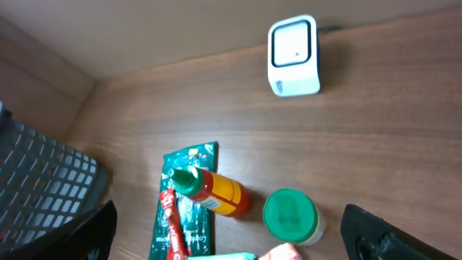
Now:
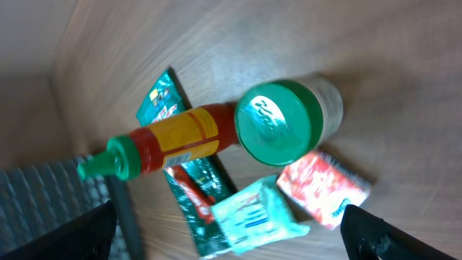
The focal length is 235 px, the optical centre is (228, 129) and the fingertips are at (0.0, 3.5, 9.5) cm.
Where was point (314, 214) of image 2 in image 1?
out of view
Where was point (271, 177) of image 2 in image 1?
[251, 255]
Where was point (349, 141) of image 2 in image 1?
[318, 255]
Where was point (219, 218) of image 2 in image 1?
out of view
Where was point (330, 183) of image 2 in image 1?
out of view
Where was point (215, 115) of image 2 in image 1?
[241, 190]
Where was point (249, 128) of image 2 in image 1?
[273, 208]
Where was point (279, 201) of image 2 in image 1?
out of view
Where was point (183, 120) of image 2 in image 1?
[227, 181]
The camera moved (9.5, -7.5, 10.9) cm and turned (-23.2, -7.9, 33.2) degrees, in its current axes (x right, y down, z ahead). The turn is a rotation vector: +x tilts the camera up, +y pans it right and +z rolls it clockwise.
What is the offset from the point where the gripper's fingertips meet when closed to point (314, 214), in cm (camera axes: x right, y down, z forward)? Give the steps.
Match in image 1: out of view, so can't triangulate
Depth ≈ 23.6 cm
Right of the camera ≈ 8.7 cm
Down from the camera ≈ 8.7 cm
From the fingertips = (right, down, depth) - fingertips = (8.7, 8.7, 23.6) - (0.0, 3.5, 9.5) = (8.7, 5.2, 14.1) cm
Between the fingers? no
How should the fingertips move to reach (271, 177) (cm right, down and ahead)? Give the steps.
Match in image 1: (251, 255)
Lens distortion: small
Without the rotation = (251, 255) rotated by (23.2, 7.9, -33.2) degrees = (315, 118)
Disparity in y = 118 - 177 = -59 px
Pixels from centre = 118 - 129 = -11 px
Depth = (focal length · move down - pixels from centre · move ahead) / disparity = (235 · (-7.5) - (-11) · 10.9) / (-59) = (-1762.5 - (-119.9)) / (-59) = -1642.6 / (-59) = 27.8 cm
Right of the camera = (x - centre x) · depth / focal length = (271 - 228) · 27.8 / 235 = 5.1 cm
Down from the camera = (y - centre y) · depth / focal length = (177 - 129) · 27.8 / 235 = 5.7 cm
From the fingertips = (right, down, depth) - fingertips = (5.1, 5.7, 27.8) - (0.0, 3.5, 9.5) = (5.1, 2.2, 18.3) cm
Between the fingers? no
